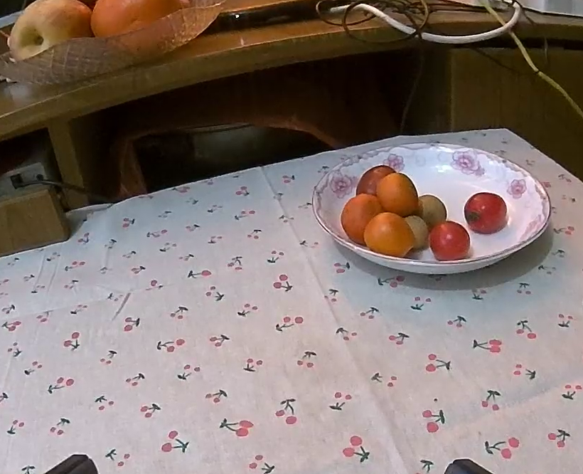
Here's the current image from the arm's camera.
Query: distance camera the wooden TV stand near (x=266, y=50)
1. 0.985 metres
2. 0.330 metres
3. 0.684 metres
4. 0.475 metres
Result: 4
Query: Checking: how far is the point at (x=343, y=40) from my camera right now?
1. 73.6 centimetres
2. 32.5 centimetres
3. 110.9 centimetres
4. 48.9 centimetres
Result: 4
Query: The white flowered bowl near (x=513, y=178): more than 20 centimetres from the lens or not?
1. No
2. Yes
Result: 2
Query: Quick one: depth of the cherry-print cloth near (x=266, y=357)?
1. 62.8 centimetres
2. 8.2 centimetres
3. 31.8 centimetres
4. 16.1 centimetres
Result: 3
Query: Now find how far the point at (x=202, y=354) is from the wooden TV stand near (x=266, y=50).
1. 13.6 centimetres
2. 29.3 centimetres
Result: 2
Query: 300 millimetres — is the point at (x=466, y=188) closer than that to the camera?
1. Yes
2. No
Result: 2
